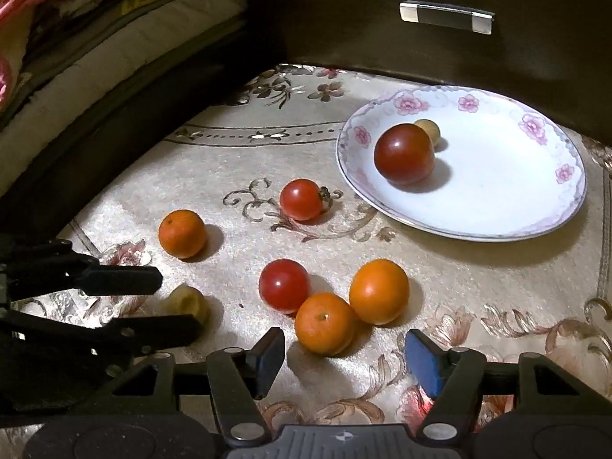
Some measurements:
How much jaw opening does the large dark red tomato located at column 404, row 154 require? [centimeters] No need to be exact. 4 cm
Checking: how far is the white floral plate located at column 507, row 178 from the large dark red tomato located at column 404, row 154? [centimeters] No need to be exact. 8 cm
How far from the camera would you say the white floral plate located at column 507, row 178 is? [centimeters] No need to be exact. 21 cm
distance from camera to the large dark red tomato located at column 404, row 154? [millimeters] 197 mm
